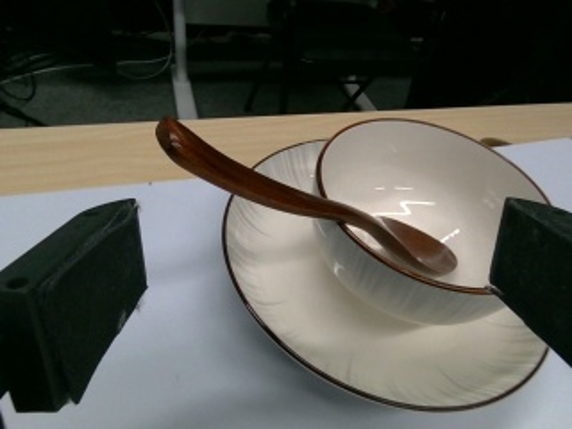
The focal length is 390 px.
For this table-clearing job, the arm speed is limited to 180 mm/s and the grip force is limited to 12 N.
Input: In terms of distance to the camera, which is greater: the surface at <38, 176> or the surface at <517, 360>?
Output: surface at <38, 176>
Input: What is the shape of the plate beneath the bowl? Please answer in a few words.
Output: Round and shallow
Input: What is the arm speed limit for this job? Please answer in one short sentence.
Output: The arm speed limit is 180 mm/s.
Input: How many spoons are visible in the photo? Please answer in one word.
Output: One
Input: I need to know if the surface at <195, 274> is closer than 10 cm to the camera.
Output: Nope
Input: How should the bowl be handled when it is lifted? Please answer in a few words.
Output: Gently, keeping it level
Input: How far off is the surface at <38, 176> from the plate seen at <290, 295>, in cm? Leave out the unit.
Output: 20.4
